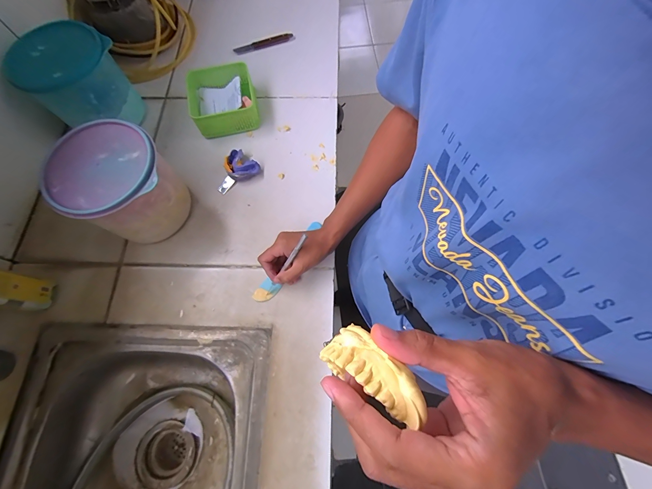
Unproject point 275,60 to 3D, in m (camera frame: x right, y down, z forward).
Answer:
(-0.120, -0.441, 0.706)

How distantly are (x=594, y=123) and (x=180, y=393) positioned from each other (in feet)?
2.251

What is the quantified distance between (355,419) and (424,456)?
0.110 feet

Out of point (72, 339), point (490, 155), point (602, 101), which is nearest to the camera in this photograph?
point (602, 101)

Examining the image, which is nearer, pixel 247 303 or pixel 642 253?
pixel 642 253

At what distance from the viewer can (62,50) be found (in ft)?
1.708

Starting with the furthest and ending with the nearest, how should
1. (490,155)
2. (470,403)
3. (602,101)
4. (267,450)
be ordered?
(267,450) > (490,155) > (470,403) > (602,101)

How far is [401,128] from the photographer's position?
1.374 feet

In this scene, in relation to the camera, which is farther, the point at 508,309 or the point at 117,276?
the point at 117,276

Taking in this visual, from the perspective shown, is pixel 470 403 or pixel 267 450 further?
pixel 267 450

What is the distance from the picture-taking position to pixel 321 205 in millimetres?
583

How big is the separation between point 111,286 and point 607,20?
68.0 centimetres

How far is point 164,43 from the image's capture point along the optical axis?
710 mm

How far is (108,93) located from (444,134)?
2.116 ft

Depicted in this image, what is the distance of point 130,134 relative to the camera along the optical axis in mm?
454

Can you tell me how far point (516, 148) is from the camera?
0.158 metres

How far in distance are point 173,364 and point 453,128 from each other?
2.102 feet

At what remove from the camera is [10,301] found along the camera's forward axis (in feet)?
1.488

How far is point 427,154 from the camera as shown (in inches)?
9.34

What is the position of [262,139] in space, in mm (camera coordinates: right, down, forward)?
(-138, -228, 641)

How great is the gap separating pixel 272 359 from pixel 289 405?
0.242 feet

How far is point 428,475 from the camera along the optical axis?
0.424 feet

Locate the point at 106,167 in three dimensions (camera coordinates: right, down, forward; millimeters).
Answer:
(-332, -117, 446)
